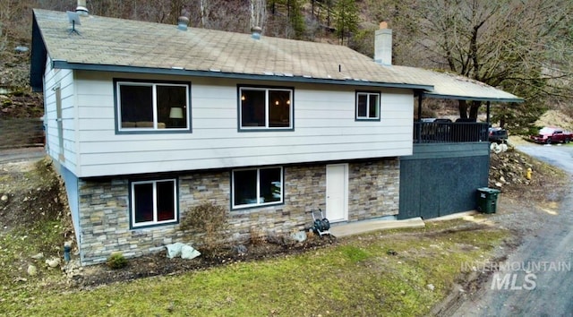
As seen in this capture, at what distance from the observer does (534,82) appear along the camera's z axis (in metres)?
19.6

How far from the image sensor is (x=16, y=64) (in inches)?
925

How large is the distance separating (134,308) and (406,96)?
33.6ft

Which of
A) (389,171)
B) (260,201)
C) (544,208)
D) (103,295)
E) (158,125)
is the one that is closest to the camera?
(103,295)

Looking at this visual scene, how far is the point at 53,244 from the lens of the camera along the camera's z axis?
8484mm

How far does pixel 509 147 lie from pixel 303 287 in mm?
22034

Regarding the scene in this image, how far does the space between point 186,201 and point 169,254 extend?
52.9 inches

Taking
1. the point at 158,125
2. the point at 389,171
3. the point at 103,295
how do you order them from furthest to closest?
1. the point at 389,171
2. the point at 158,125
3. the point at 103,295

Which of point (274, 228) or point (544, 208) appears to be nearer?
point (274, 228)

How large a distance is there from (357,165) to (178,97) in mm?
6248

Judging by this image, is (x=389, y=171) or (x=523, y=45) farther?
(x=523, y=45)

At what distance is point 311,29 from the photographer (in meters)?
36.9

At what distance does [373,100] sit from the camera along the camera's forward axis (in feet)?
37.2

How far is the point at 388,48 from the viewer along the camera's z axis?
1300 cm

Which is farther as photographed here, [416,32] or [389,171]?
[416,32]

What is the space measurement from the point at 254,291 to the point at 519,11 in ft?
66.0

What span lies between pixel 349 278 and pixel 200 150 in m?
4.61

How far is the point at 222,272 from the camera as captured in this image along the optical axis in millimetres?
7727

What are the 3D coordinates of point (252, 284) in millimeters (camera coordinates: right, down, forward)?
(-721, 2630, 7230)

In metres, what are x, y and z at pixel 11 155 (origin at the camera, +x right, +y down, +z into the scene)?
(-12.92, -0.15, 16.23)

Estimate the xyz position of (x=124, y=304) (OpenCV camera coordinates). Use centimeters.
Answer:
(-292, 263, 621)

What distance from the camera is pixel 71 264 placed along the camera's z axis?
303 inches

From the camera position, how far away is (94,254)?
7754mm
